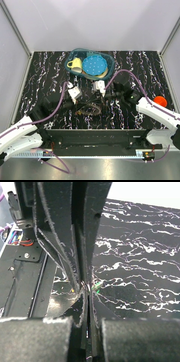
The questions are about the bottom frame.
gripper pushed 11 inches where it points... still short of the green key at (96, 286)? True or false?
false
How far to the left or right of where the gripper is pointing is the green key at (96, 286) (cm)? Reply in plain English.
Seen from the wrist camera, the green key at (96, 286) is offset from the fingertips by 2.0 centimetres right.
